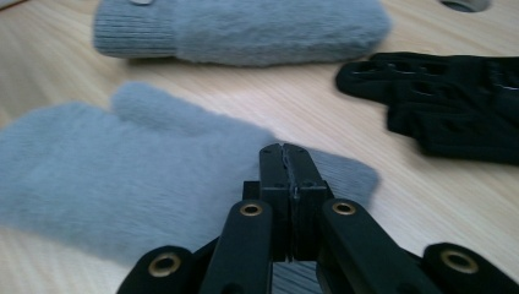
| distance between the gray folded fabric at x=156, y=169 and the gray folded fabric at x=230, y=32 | 11.0 cm |
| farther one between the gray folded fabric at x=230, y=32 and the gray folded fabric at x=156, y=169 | the gray folded fabric at x=230, y=32 |
